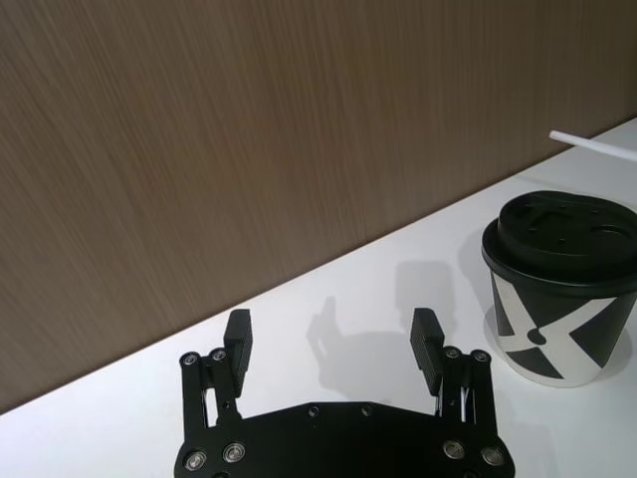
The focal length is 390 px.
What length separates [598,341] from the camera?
0.222 m

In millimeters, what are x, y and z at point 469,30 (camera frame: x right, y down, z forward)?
(160, -222, 410)

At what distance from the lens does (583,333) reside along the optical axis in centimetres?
21.7

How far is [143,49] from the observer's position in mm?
288

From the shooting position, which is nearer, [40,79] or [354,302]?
[40,79]

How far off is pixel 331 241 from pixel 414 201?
0.379 feet

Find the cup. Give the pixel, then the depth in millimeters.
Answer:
(562, 288), 200 millimeters

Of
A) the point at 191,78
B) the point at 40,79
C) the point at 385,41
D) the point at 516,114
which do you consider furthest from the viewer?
the point at 516,114

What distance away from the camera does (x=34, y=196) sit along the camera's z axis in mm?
292

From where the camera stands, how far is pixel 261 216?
0.384 m

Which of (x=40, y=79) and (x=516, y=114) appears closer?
(x=40, y=79)

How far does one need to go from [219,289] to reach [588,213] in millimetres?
313

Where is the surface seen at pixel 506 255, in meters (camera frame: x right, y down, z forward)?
(0.109, 0.008, 0.225)

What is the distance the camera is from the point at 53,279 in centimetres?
32.0

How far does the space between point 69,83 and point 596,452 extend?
408mm

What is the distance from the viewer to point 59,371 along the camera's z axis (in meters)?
0.352

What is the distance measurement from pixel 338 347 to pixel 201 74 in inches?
9.79

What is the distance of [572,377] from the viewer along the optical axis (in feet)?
0.801
